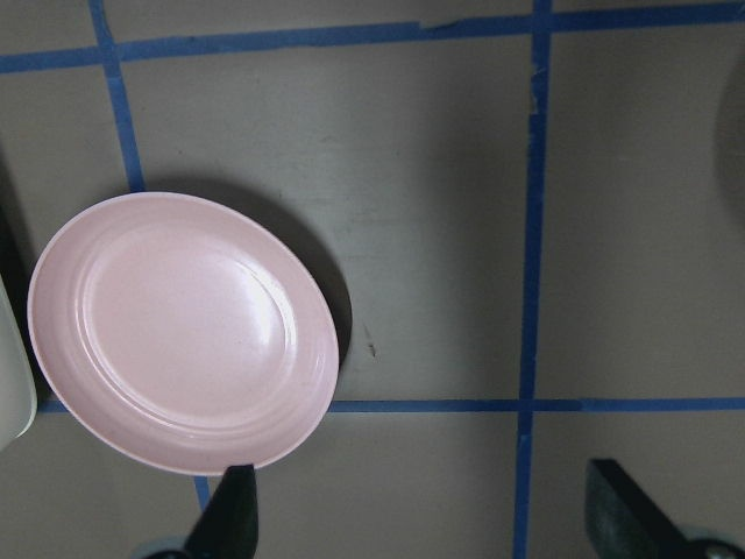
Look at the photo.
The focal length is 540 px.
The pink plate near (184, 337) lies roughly 234 mm from the fingertips.
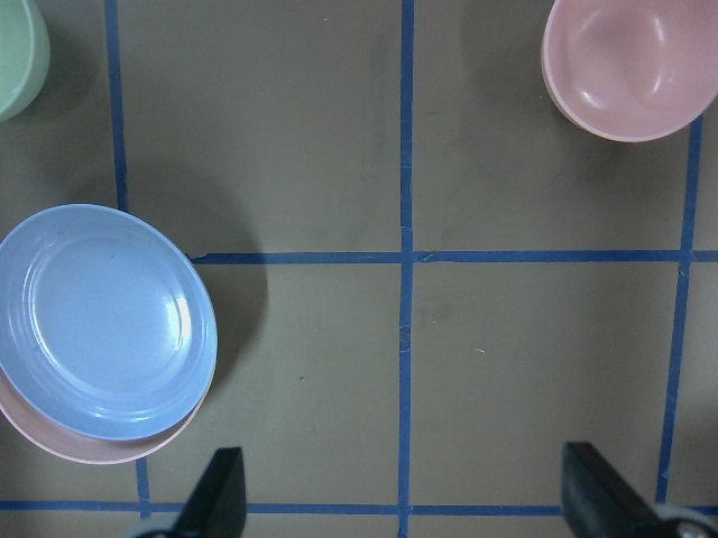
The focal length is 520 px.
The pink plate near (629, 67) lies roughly 394 mm from the fingertips.
